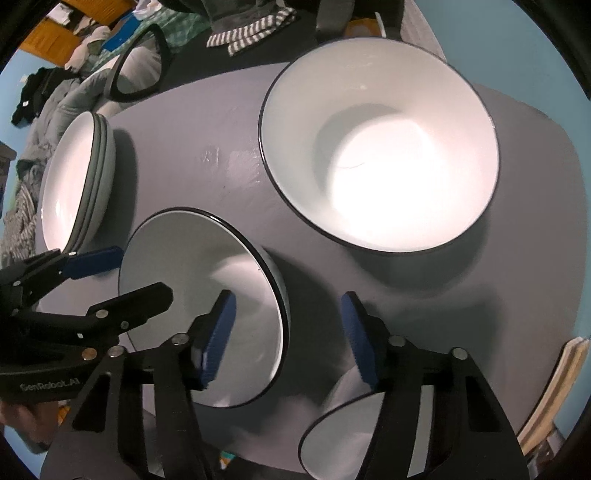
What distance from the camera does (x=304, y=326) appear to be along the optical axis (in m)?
0.142

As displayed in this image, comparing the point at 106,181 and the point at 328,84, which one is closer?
the point at 328,84

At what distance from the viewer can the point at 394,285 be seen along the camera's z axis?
0.128 m

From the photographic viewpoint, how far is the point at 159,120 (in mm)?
176

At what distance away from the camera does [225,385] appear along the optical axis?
0.107 metres

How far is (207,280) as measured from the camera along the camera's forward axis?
6.12 inches

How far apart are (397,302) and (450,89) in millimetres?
128

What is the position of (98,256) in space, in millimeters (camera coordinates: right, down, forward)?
(-142, 13, 129)

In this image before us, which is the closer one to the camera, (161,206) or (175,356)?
(175,356)

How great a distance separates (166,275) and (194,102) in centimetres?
15.0

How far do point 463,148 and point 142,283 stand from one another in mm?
199

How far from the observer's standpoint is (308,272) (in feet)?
0.465

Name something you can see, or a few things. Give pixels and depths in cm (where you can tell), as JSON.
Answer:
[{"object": "bigger white bowl", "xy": [379, 148], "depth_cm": 12.6}, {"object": "striped cloth", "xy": [251, 33]}]

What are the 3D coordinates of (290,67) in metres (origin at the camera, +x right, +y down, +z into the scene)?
(0.002, -0.082, 0.086)

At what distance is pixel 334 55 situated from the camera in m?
0.087

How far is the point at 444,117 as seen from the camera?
0.290 feet

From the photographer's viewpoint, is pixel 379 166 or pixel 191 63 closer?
pixel 379 166

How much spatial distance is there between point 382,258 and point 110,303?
0.151 metres
